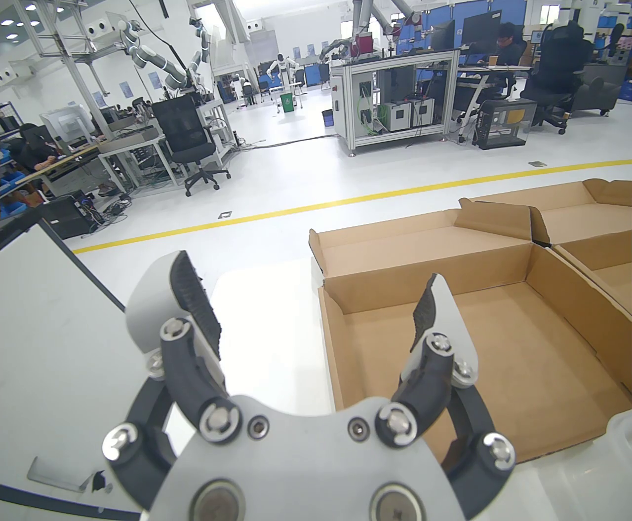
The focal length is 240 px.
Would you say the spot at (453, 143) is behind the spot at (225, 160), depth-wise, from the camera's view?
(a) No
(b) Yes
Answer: a
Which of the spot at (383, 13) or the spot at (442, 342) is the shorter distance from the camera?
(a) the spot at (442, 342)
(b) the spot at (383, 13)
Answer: a
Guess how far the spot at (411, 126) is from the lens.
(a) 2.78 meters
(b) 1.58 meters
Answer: a
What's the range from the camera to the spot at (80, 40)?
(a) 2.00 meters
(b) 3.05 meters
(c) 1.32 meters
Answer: b
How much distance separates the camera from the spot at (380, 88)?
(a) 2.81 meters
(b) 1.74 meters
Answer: a
